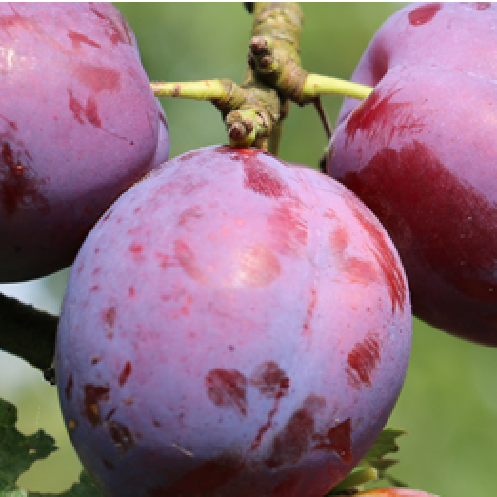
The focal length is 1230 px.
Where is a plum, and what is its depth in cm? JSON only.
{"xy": [231, 341], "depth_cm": 13.8}
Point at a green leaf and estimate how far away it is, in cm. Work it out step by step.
Pixel: (372, 465)
Edge pixels: (343, 494), (404, 431)
Apparent size = sqrt((404 - 343)^2 + (494 - 431)^2) = 88 px
Real size: about 1.3 cm
Depth = focal length * real size / apparent size = 1230 * 1.3 / 88 = 18.2 cm
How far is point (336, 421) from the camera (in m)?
0.143
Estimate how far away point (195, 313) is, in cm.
13.8
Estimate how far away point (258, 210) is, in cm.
14.4
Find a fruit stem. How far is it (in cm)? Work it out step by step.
Pixel: (204, 92)
Edge pixels: (151, 86), (244, 96)
Apparent size = sqrt((244 - 151)^2 + (96 - 86)^2) = 94 px
Real size: about 1.3 cm
Depth = focal length * real size / apparent size = 1230 * 1.3 / 94 = 17.0 cm
